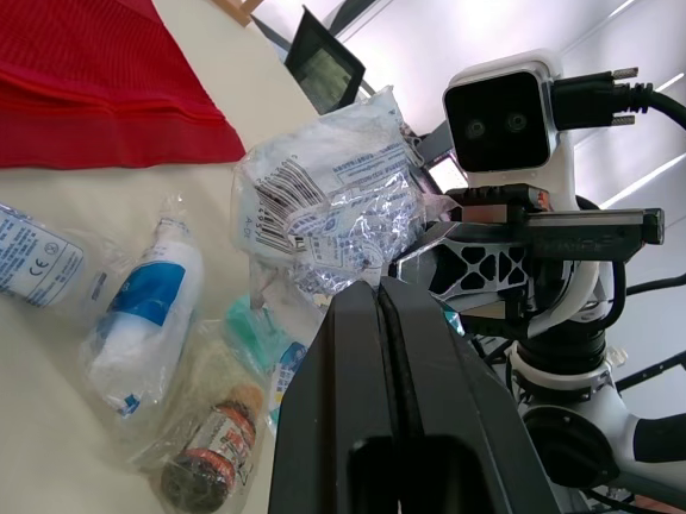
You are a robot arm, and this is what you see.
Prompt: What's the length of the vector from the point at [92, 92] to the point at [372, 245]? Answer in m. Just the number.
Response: 0.225

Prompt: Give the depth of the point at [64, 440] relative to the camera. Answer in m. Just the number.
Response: 0.157

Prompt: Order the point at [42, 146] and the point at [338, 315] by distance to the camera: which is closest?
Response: point at [338, 315]

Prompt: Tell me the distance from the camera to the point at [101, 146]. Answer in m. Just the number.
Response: 0.247

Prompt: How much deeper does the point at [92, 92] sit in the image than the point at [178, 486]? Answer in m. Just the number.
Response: 0.088

